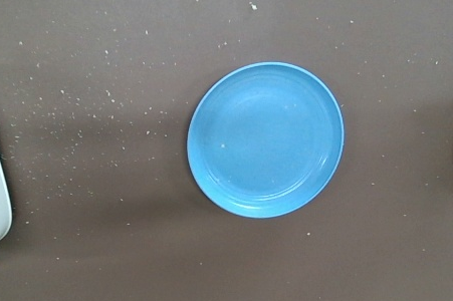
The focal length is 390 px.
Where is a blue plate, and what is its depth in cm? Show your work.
Location: (266, 128)
Edges: (188, 139), (343, 139)
Span in the image = 343 − 188 = 155 px
True span ≈ 19.8 cm
Distance from the camera = focal length × true span / span in the image = 390 × 19.8 / 155 = 49.8 cm
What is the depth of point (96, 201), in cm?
51.3
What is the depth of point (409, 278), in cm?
60.9
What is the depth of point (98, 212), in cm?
51.8
